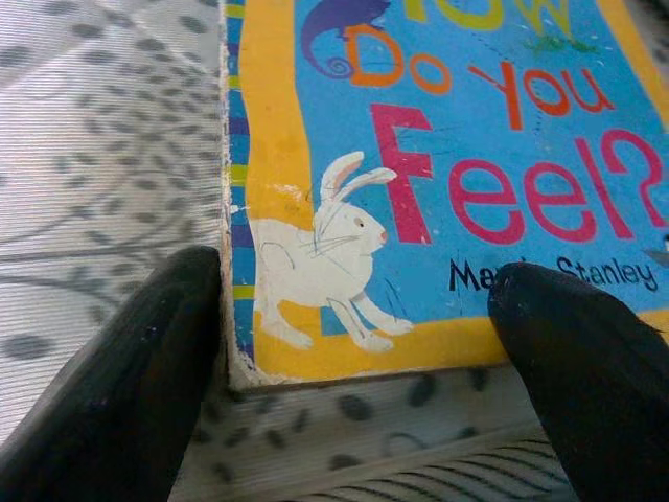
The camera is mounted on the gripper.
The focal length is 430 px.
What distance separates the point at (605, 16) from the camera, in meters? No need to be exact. Around 0.17m.
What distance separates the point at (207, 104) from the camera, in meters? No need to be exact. Around 0.12m.
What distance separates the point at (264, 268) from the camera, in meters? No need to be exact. Around 0.09m.
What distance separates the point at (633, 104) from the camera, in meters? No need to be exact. Around 0.15m.
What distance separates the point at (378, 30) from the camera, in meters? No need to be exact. Around 0.13m.
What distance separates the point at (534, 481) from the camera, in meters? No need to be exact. Around 0.10m.
